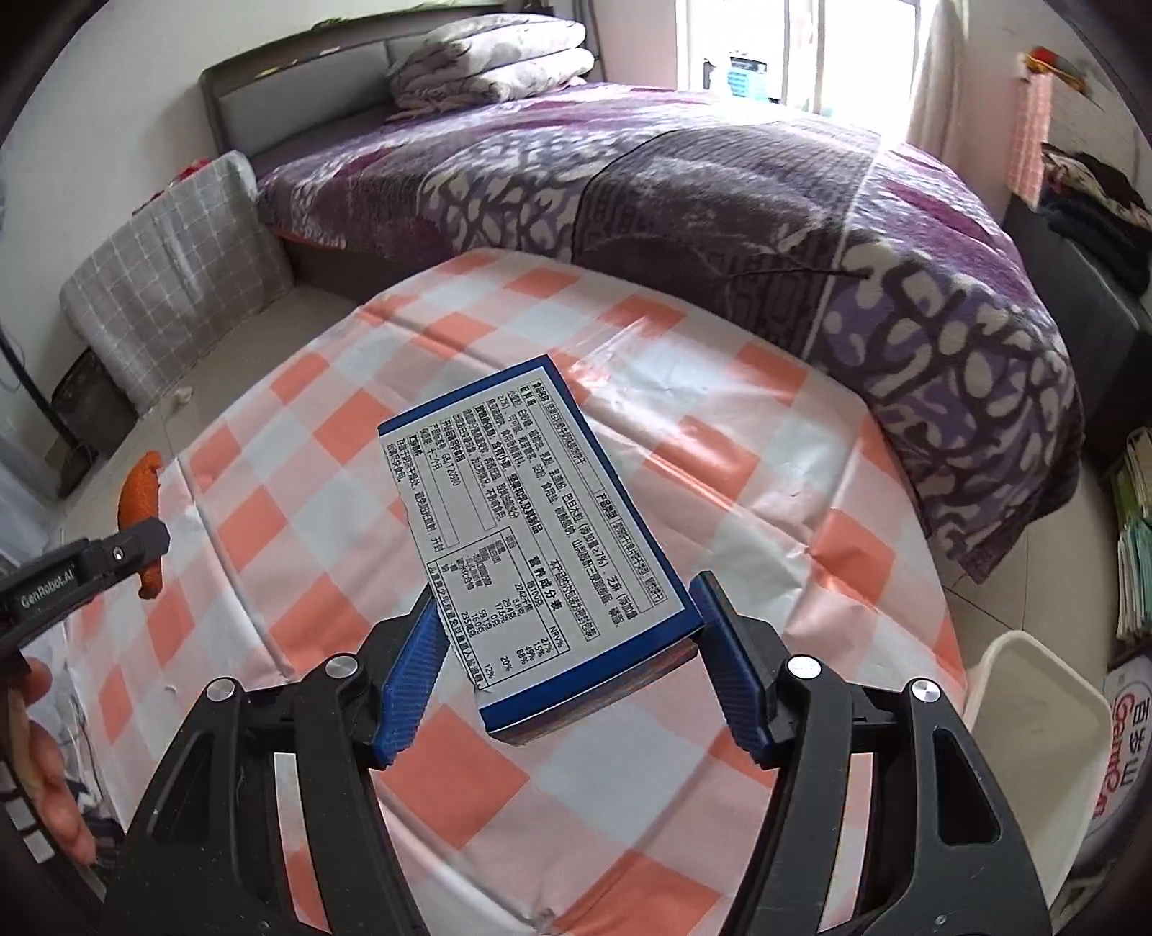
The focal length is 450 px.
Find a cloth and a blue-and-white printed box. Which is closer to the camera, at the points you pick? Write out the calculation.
Cloth: at (757, 461), depth ≈ 25.5 cm
Blue-and-white printed box: at (526, 533), depth ≈ 10.7 cm
Depths: 10.7 < 25.5
Closer: blue-and-white printed box
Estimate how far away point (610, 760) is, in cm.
16.7
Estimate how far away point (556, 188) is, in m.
0.410
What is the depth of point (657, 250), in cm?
37.5
